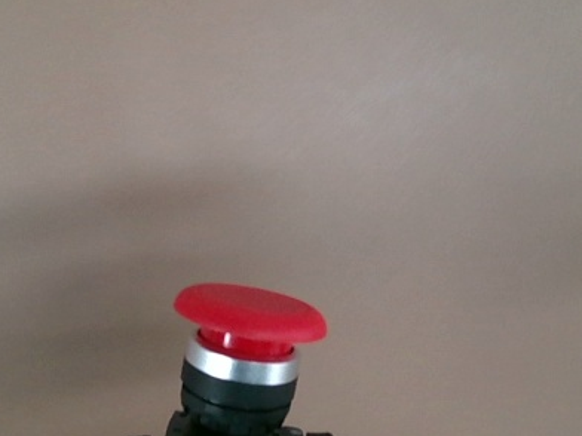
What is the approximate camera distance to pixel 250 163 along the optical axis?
36.9cm

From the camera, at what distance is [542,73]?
375 millimetres

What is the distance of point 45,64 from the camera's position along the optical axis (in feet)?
1.16

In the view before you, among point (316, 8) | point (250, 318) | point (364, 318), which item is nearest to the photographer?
point (250, 318)

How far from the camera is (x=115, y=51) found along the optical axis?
1.166 ft

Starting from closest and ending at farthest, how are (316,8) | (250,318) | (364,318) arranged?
(250,318)
(316,8)
(364,318)

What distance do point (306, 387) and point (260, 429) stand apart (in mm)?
264

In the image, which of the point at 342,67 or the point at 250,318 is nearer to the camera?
the point at 250,318

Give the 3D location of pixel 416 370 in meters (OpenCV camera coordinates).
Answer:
(0.086, 0.105, 0.394)

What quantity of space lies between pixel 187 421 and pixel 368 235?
0.25 metres

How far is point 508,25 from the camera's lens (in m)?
0.37

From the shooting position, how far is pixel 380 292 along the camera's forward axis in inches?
15.17

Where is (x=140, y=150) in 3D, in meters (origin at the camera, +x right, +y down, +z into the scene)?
(-0.096, -0.042, 0.363)

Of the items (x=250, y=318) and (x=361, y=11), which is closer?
(x=250, y=318)

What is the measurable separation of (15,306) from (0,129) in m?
0.12

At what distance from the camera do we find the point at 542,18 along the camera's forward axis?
0.37m

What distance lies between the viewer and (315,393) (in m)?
0.39

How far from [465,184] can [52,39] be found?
10.85 inches

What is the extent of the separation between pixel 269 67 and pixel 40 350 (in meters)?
0.24

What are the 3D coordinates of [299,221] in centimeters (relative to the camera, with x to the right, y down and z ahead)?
(0.5, 0.3, 37.6)

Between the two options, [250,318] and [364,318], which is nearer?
[250,318]

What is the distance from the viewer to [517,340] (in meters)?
0.40
